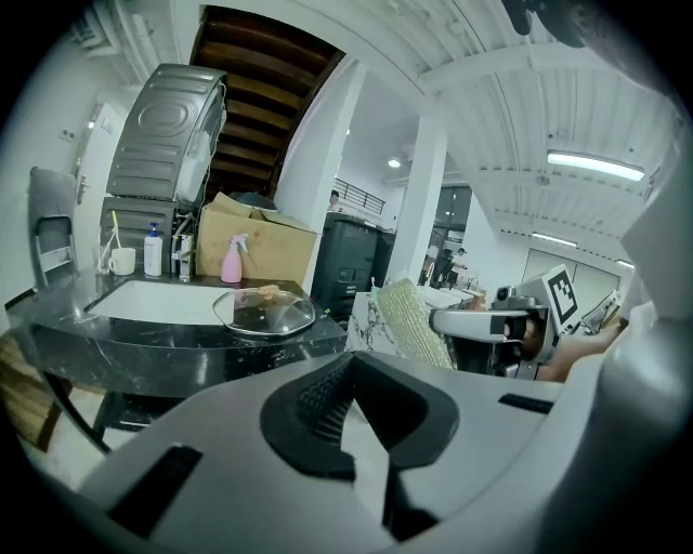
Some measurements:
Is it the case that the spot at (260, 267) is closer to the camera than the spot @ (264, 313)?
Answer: No.
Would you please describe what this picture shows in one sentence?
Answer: A fisheye view over a gripper shows a dark countertop with a sink, a glass lid, bottles and a cardboard box, in a white-walled room with a wooden staircase overhead and another gripper device on the right.
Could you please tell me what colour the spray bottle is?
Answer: The spray bottle is pink.
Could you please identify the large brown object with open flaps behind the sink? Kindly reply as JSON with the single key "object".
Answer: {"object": "cardboard box"}
